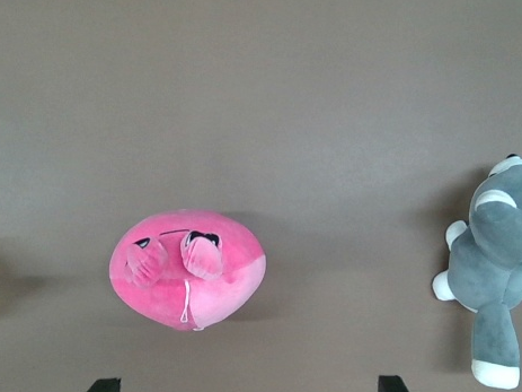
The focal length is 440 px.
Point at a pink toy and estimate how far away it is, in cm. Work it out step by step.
Pixel: (184, 268)
Edges: (124, 235), (248, 298)
Size in the image = √((248 − 124)² + (298 − 235)²) = 139 px
Real size ≈ 16.3 cm
Distance from the camera = focal length × real size ÷ size in the image = 440 × 16.3 ÷ 139 = 51.6 cm
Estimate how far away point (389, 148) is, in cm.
60.7
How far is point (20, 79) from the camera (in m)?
0.619
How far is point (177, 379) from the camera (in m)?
0.634
